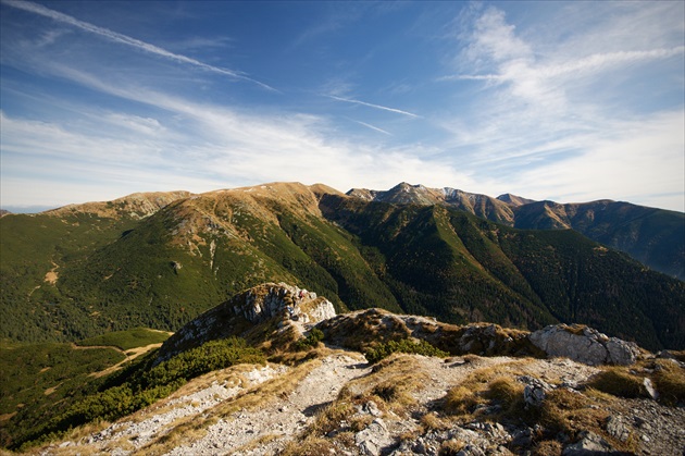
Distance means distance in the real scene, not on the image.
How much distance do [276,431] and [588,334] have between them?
37.4 m

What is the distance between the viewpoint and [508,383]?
18.0 metres

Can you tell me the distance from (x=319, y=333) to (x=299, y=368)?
19.1m

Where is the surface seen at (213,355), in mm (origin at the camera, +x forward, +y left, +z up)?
(40469, 16949, -16734)

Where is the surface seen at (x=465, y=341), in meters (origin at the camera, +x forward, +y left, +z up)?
(44.72, -17.94, -16.44)

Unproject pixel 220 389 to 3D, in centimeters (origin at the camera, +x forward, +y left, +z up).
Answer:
(3073, 1222, -1608)

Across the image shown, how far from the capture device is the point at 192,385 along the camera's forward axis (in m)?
32.7

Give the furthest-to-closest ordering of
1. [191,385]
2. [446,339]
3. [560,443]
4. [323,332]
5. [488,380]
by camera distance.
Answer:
[323,332], [446,339], [191,385], [488,380], [560,443]

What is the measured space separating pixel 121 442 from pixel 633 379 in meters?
31.6

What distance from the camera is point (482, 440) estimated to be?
13117 mm

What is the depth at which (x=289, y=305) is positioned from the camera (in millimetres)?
78625

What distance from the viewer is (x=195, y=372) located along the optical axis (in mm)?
38156

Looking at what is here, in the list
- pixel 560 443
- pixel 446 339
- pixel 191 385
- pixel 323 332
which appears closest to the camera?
pixel 560 443

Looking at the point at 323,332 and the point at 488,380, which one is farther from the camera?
the point at 323,332

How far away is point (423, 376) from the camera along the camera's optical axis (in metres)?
24.1

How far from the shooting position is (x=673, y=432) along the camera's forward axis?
40.1 ft

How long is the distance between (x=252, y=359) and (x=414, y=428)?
100 ft

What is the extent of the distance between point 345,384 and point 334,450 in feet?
45.4

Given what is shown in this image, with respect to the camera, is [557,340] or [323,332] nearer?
[557,340]

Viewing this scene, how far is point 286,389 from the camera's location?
86.3 feet

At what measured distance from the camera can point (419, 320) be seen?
177 ft

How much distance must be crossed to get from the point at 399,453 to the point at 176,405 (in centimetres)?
2329

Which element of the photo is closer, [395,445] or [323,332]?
[395,445]
